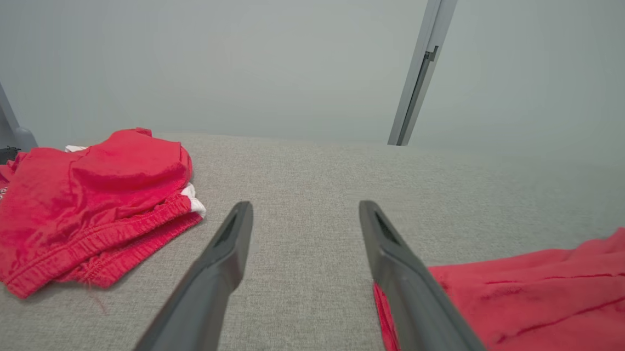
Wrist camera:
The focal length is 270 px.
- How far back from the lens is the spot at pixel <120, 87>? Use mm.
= 609
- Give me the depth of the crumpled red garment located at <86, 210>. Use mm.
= 192
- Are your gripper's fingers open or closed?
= They are open, with a gap between them.
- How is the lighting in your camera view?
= The lighting is soft and even, with no harsh shadows.
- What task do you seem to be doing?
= Handling red cloth items, perhaps sorting or folding them
